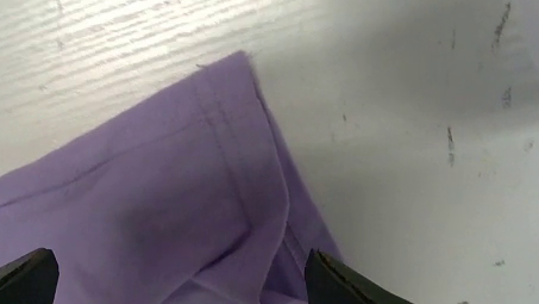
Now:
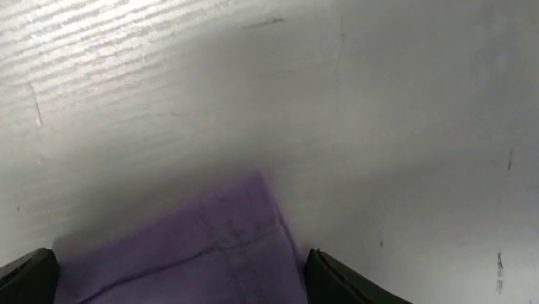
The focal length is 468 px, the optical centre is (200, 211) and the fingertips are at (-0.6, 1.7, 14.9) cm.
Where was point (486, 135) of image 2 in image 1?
[430, 17]
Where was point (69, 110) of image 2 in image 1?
[83, 0]
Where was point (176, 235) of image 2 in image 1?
[172, 109]
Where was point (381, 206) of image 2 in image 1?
[343, 84]
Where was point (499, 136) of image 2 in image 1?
[442, 18]
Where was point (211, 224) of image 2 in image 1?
[201, 99]
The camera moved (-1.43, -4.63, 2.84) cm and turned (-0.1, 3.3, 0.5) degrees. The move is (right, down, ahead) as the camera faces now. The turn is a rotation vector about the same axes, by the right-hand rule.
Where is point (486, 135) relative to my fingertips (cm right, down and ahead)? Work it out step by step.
Same point in image 1: (430, 17)
Lens distortion: small
With the camera's turn undone = (430, 17) rotated by (0.1, -3.3, -0.5) degrees = (396, 19)
Shift in y = 19 − 135 = -116 px
Pixels from centre = 19 − 211 = -192 px
Depth = (focal length × move down − pixels from centre × move ahead) ÷ shift = (468 × (-4.63) − (-192) × 2.84) ÷ (-116) = (-2166.84 − (-545.28)) ÷ (-116) = -1621.56 ÷ (-116) = 14.0 cm
Right of the camera = (x − centre x) × depth ÷ focal length = (486 − 200) × 14.0 ÷ 468 = 8.6 cm
Down from the camera = (y − centre y) × depth ÷ focal length = (135 − 211) × 14.0 ÷ 468 = -2.3 cm
Offset = (right, down, depth) − fingertips = (8.6, -2.3, 14.0) − (-0.6, 1.7, 14.9) = (9.2, -4.0, -0.9) cm
Would closing now pinch that exact spot? no
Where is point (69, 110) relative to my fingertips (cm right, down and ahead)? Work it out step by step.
Same point in image 1: (83, 0)
Lens distortion: small
With the camera's turn undone = (83, 0) rotated by (0.1, -3.3, -0.5) degrees = (52, -3)
Shift in y = -3 − 110 = -113 px
Pixels from centre = -3 − 211 = -214 px
Depth = (focal length × move down − pixels from centre × move ahead) ÷ shift = (468 × (-4.63) − (-214) × 2.84) ÷ (-113) = (-2166.84 − (-607.76)) ÷ (-113) = -1559.08 ÷ (-113) = 13.8 cm
Right of the camera = (x − centre x) × depth ÷ focal length = (69 − 200) × 13.8 ÷ 468 = -3.9 cm
Down from the camera = (y − centre y) × depth ÷ focal length = (110 − 211) × 13.8 ÷ 468 = -3.0 cm
Offset = (right, down, depth) − fingertips = (-3.9, -3.0, 13.8) − (-0.6, 1.7, 14.9) = (-3.3, -4.7, -1.1) cm
Would closing now pinch that exact spot? no
